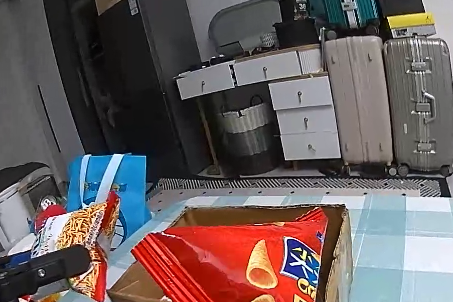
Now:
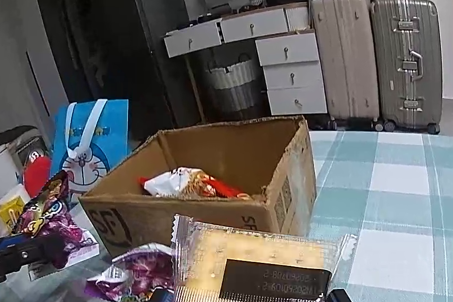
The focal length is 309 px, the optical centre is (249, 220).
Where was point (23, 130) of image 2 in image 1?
[34, 167]
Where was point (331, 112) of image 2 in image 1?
[345, 157]
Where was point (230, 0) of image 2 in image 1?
[241, 39]
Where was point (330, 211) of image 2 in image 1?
[367, 296]
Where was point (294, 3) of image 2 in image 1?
[307, 45]
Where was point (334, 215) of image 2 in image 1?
[370, 301]
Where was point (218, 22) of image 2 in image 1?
[231, 64]
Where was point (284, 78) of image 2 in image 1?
[297, 122]
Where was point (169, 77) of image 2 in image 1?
[181, 118]
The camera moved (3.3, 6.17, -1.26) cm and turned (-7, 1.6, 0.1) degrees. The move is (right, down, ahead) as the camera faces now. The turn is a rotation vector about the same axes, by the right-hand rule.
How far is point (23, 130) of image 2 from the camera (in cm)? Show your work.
Same point in image 1: (34, 167)
Lens distortion: too large to triangulate
Estimated depth ≈ 175.2 cm
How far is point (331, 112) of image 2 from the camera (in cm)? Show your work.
Same point in image 1: (345, 157)
Lens distortion: too large to triangulate
Estimated depth ≈ 198.1 cm
